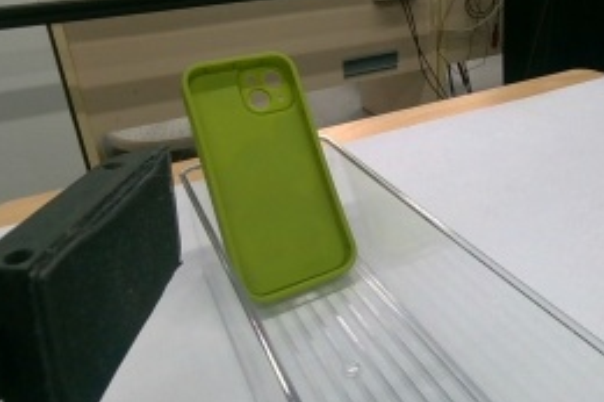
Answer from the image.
A grasp on the lime-green phone case requires a jaw opening of about 0.073 m.
The real-world length of the lime-green phone case comes to approximately 0.153 m.
The camera is separated from the lime-green phone case by 0.309 m.
